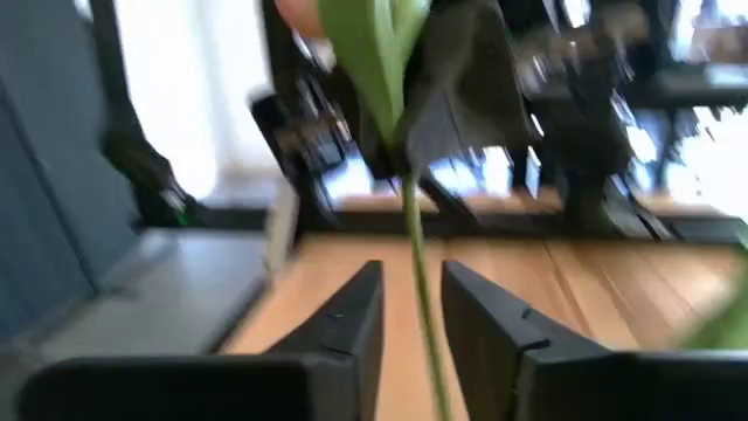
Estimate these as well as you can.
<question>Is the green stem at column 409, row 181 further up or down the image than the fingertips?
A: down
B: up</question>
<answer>B: up</answer>
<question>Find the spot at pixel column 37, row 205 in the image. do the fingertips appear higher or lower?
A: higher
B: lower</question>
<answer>B: lower</answer>
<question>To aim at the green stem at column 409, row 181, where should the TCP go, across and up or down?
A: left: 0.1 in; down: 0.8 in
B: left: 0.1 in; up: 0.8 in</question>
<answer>B: left: 0.1 in; up: 0.8 in</answer>
